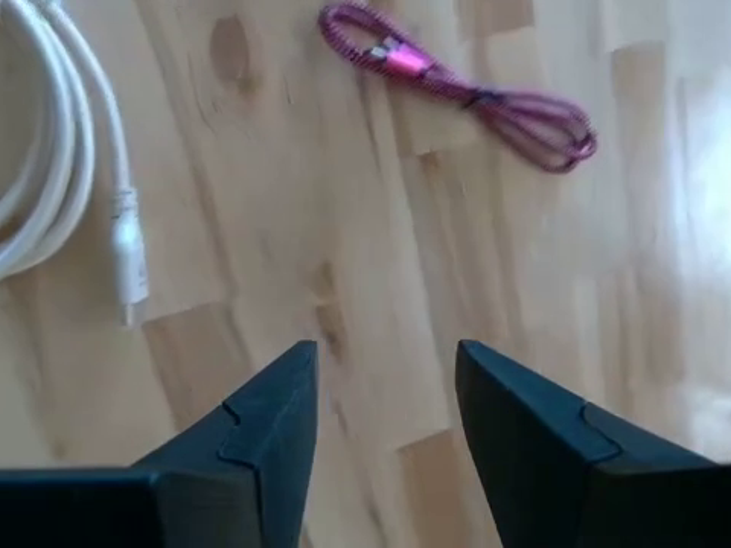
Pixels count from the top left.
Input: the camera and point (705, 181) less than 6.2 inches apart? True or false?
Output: false
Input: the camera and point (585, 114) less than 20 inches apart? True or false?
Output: true
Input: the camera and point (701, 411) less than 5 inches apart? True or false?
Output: false
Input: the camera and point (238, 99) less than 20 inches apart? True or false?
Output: true
